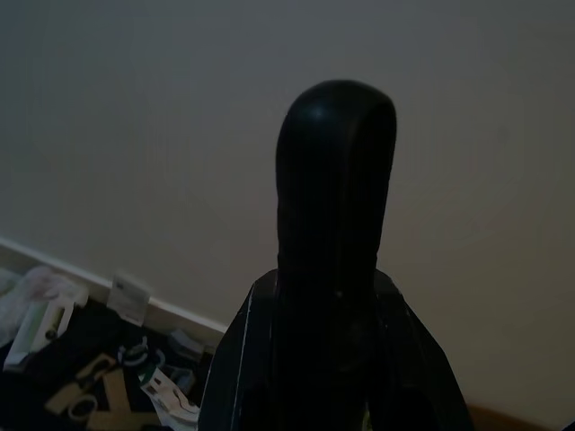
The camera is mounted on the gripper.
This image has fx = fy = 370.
point 490,127 vs point 380,277 closest - Point 380,277.
